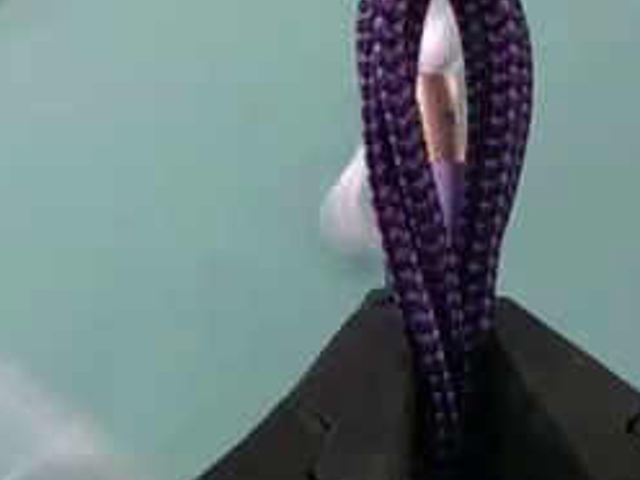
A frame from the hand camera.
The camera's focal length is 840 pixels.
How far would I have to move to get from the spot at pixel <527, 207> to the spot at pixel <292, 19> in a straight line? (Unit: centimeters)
My estimate is 13.7 centimeters.
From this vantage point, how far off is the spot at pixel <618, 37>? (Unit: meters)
I'd estimate 0.374 meters.
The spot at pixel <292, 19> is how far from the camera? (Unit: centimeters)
Looks like 37.9 centimeters.
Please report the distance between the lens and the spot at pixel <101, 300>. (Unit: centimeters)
Looks like 32.7 centimeters.
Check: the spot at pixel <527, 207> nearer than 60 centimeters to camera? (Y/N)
Y
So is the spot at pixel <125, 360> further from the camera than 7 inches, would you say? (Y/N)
Y
